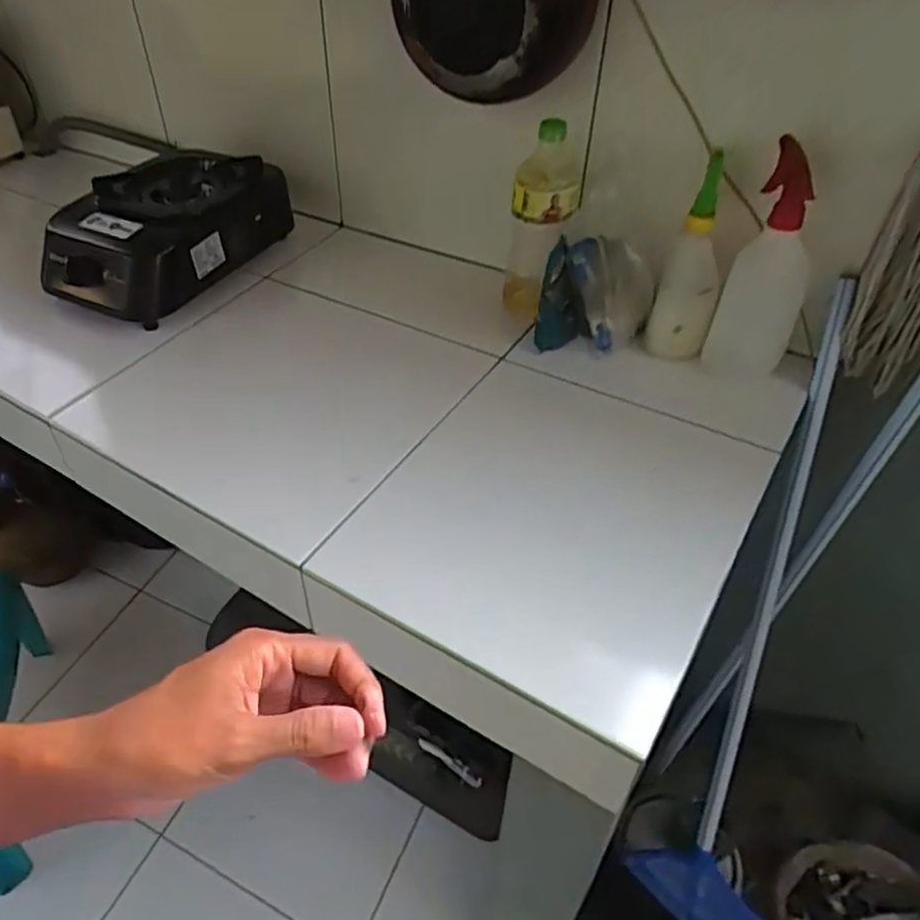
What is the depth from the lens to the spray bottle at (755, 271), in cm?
78.2
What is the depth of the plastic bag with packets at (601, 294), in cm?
87.6
